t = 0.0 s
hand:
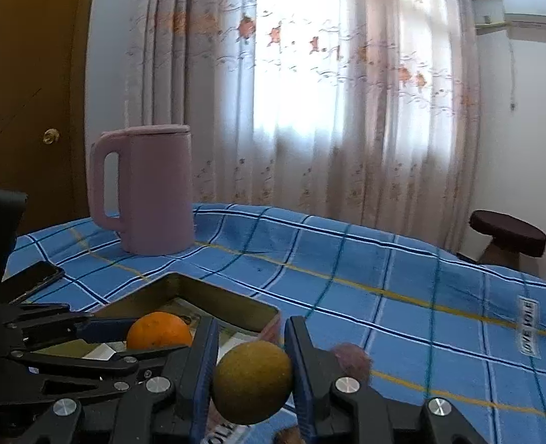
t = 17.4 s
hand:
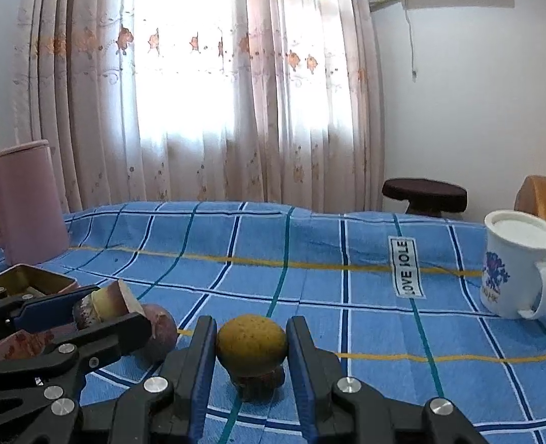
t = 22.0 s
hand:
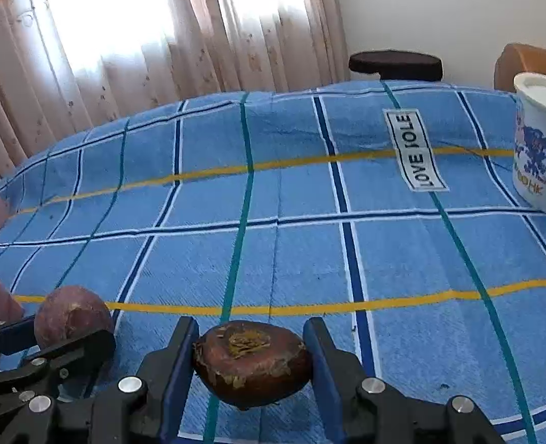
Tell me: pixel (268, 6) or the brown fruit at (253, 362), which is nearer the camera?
brown fruit at (253, 362)
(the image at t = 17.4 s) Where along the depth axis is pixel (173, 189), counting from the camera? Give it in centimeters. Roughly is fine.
134
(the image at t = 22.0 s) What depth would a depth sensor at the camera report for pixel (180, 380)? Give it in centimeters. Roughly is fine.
8
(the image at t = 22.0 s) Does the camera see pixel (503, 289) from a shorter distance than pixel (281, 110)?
Yes
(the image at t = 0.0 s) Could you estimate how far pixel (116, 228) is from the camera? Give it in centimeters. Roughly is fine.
48
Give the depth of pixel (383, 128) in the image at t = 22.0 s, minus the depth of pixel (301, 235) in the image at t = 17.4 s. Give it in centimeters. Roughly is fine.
-15
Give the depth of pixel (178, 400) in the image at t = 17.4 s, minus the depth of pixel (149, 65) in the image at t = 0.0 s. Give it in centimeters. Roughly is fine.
-84
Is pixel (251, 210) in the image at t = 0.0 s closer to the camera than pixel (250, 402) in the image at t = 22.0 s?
No
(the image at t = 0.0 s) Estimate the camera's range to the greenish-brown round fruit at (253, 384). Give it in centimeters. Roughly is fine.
8
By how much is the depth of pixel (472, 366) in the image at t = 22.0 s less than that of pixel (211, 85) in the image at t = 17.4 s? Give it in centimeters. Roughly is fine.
123
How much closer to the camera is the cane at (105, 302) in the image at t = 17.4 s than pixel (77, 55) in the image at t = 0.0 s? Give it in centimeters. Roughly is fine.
73
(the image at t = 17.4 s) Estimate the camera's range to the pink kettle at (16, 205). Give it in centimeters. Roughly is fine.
40
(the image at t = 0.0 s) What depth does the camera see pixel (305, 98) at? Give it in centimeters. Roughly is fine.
130
